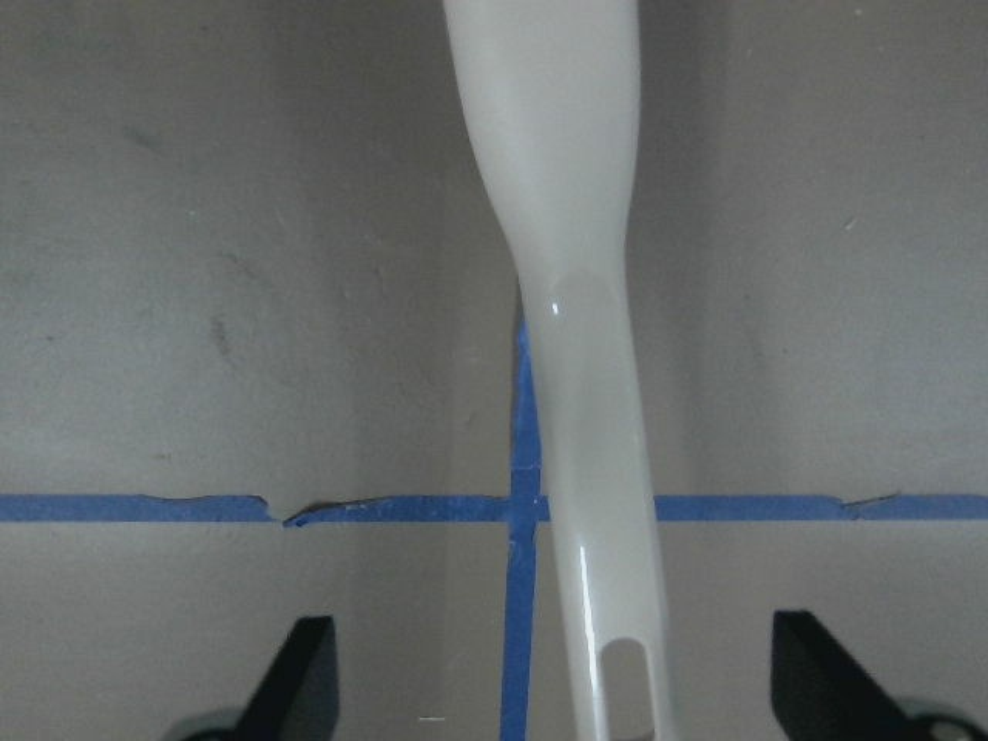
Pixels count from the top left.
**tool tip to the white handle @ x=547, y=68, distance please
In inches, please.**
5

